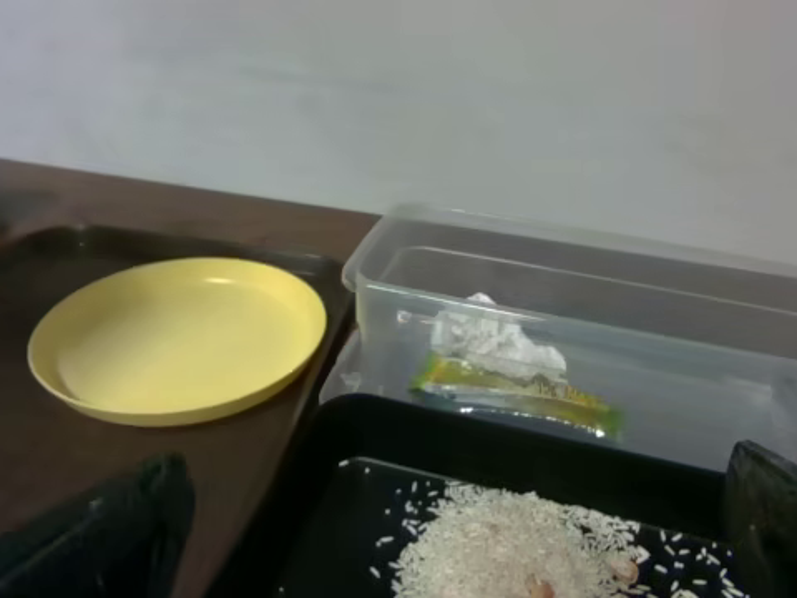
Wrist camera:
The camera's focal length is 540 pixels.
Straight-line range from the fingertips to the yellow plate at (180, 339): 339 mm.
Measured at the fingertips, my distance to the large dark brown serving tray at (14, 450) is 310 mm.
